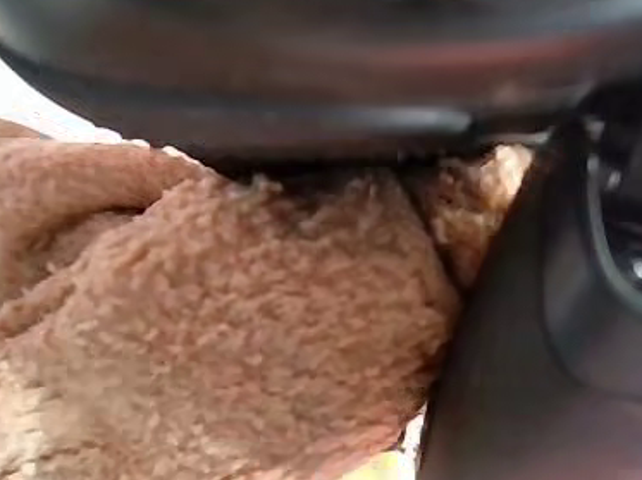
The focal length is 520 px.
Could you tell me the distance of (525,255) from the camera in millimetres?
63

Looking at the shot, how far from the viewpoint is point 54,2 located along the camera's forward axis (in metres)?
0.061

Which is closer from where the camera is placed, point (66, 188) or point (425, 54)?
point (425, 54)

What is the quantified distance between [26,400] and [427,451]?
2.32 inches

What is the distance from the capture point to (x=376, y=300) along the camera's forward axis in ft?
0.235

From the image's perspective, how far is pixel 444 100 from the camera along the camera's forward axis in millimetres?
62

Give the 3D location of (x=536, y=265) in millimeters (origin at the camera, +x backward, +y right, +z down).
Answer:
(-61, 26, 3)

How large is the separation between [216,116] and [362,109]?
1.8cm

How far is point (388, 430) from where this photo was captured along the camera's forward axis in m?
0.074

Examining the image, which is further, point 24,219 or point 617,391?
point 24,219

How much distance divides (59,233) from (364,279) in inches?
1.86

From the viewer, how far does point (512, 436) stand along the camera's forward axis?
2.70 inches

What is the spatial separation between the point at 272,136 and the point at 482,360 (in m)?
0.041

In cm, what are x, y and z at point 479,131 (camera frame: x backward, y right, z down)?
(-6.7, 2.0, -1.3)

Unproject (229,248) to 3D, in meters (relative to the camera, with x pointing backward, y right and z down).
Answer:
(-0.071, -0.011, 0.002)

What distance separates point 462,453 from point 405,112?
4.9 centimetres

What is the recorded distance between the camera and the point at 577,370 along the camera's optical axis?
0.059 m

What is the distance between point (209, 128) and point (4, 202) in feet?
0.133

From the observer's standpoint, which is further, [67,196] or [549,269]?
[67,196]

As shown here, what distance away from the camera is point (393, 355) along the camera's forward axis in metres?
0.072

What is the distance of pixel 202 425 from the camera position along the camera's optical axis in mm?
72
